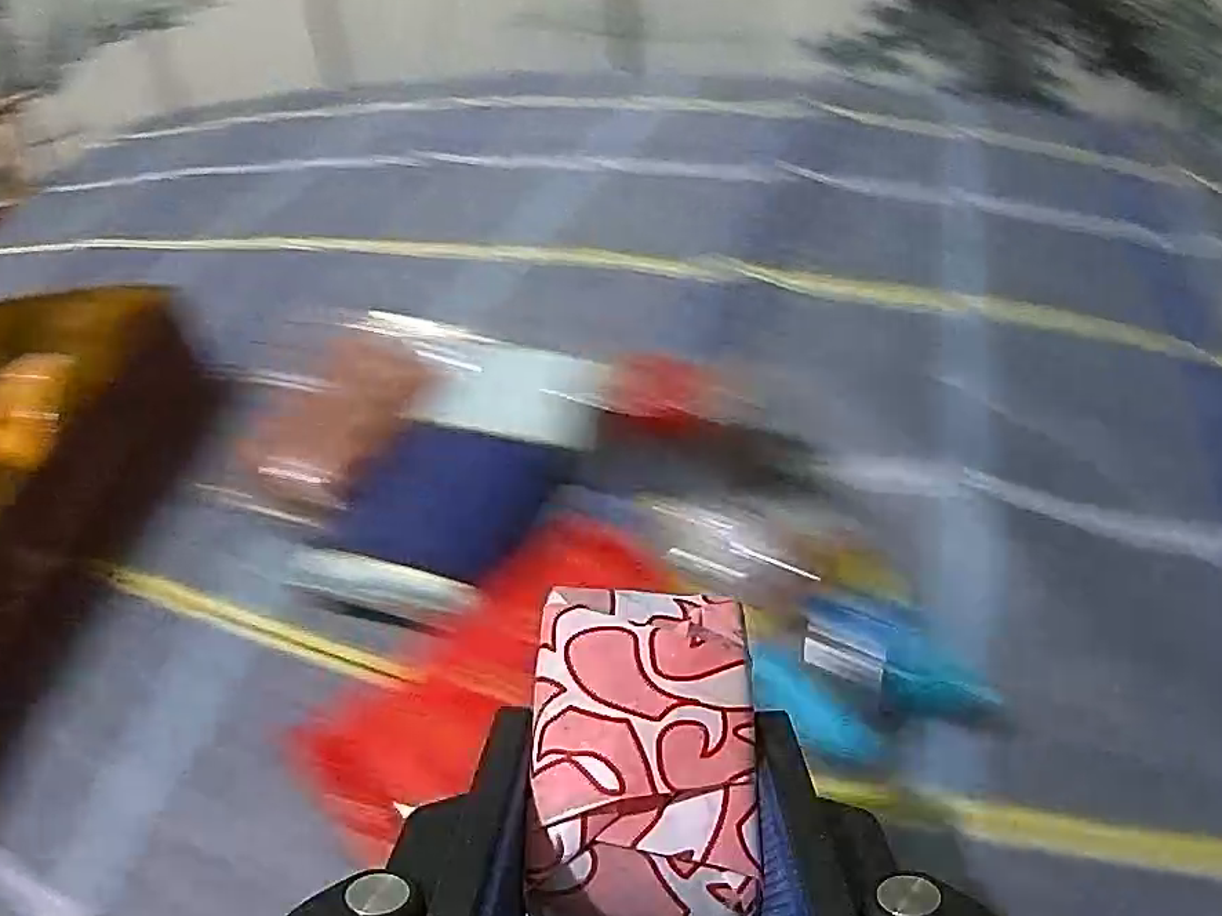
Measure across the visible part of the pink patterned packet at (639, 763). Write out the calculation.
True size: about 2.8 cm
Opposite edges: (533, 759), (753, 769)
Size in the image = sqrt((753 - 533)^2 + (769 - 759)^2) = 220 px
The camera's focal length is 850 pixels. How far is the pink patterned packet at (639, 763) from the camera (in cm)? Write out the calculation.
Distance from the camera = focal length * true size / size in the image = 850 * 2.8 / 220 = 10.8 cm
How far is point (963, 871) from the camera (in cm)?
17.0
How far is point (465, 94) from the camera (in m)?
0.579
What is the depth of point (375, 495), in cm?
25.3
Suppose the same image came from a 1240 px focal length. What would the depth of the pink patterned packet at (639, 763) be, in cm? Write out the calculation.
Distance from the camera = focal length * true size / size in the image = 1240 * 2.8 / 220 = 15.8 cm
